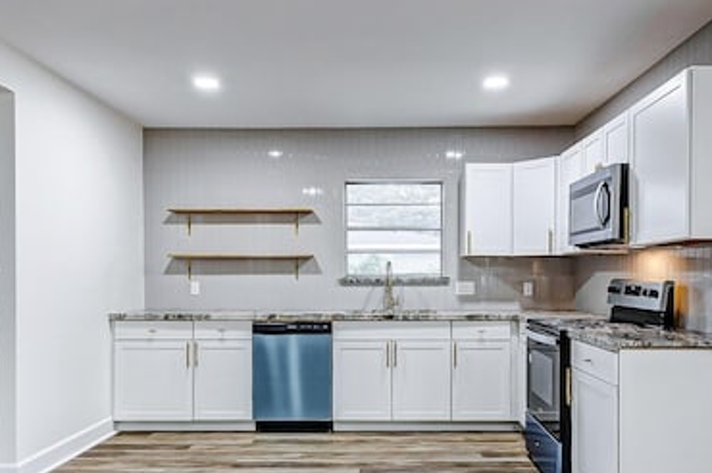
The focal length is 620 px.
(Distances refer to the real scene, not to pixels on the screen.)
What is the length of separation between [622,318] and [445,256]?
5.98ft

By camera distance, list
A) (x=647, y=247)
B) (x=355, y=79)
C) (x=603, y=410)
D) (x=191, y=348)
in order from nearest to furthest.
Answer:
(x=603, y=410)
(x=647, y=247)
(x=355, y=79)
(x=191, y=348)

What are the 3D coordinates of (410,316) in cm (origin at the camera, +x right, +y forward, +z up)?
(42, 459, -61)

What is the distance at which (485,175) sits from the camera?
4801 millimetres

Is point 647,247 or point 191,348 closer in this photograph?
point 647,247

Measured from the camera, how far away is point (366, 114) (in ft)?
15.8

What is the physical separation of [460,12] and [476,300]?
2721 mm

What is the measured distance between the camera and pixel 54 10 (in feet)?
10.2

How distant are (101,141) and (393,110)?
7.07ft

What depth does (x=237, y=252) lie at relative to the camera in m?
5.35

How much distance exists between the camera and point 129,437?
4566mm

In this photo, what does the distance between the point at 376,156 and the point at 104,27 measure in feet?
8.21

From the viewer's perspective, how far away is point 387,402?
4595mm

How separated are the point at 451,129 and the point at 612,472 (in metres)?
3.30

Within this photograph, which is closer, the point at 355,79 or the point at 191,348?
the point at 355,79

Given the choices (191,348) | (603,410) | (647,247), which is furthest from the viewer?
(191,348)

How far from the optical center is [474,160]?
5216 mm

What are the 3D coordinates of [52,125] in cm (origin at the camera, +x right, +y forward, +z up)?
(-188, 403, 67)

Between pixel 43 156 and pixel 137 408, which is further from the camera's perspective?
pixel 137 408

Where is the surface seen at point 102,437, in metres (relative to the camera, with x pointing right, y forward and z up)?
(-1.84, 4.52, -1.48)

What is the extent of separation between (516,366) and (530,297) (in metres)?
0.79

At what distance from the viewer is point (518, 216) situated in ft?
15.5

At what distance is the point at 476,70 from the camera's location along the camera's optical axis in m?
3.79
